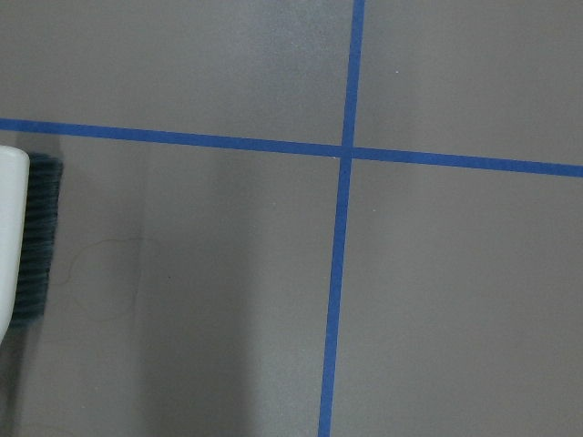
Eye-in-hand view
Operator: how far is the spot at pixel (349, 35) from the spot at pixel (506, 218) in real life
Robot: About 0.210 m, straight-line.
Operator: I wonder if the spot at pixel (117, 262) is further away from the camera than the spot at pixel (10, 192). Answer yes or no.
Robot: yes
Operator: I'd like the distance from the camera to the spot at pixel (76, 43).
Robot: That's 0.367 m.
